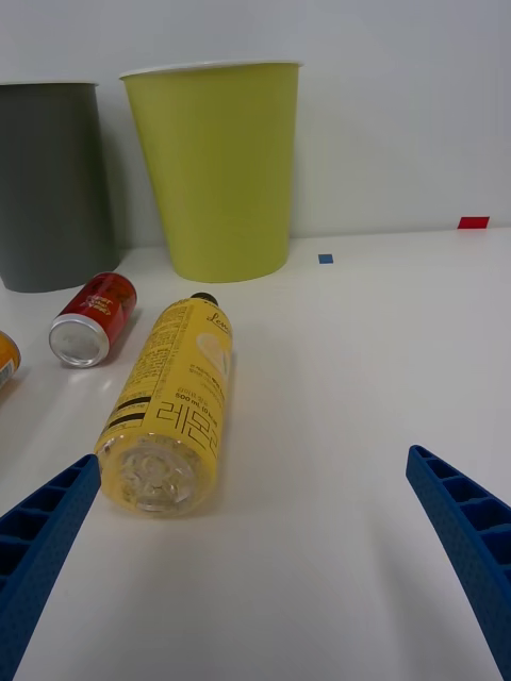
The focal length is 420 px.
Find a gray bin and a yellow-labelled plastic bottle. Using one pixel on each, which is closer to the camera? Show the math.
Gray bin: at (53, 195), depth ≈ 49.0 cm
Yellow-labelled plastic bottle: at (164, 438), depth ≈ 19.7 cm
Compare the depths: 19.7 < 49.0
Answer: yellow-labelled plastic bottle
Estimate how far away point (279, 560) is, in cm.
20.5
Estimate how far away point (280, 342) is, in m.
0.388
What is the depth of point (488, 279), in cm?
48.1
